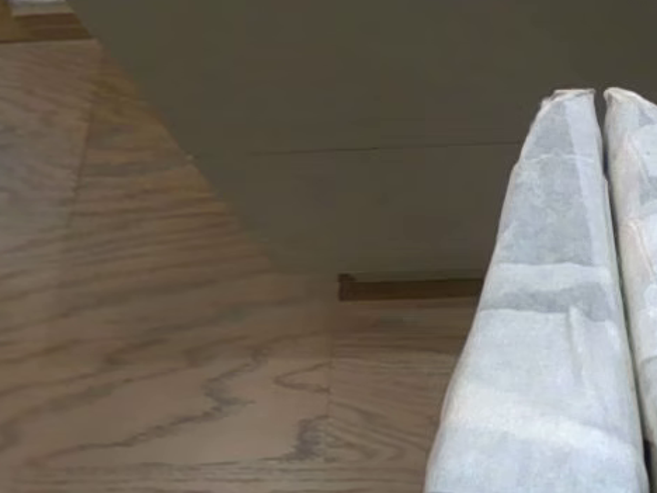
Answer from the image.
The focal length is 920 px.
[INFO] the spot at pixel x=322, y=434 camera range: 91.5 centimeters
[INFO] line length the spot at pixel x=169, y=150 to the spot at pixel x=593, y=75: 63.4 centimeters
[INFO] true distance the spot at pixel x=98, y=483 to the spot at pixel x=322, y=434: 21.6 centimeters
